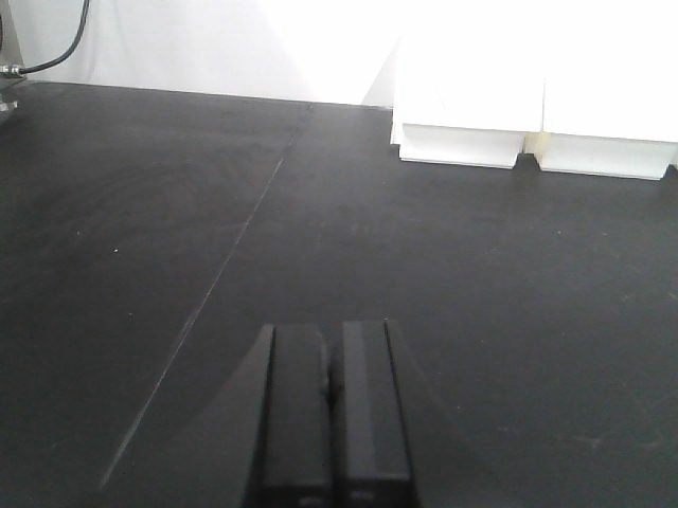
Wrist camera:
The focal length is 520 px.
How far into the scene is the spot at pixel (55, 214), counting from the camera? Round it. It's roughly 48 cm from the lens.
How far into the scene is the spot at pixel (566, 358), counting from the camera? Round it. It's roughly 34 cm from the lens.
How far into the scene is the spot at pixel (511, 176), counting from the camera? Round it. It's roughly 58 cm from the lens.
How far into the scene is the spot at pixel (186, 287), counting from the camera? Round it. It's roughly 39 cm from the lens.
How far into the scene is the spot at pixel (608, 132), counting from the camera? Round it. It's roughly 54 cm from the lens.
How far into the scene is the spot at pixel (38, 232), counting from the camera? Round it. It's roughly 45 cm from the lens.
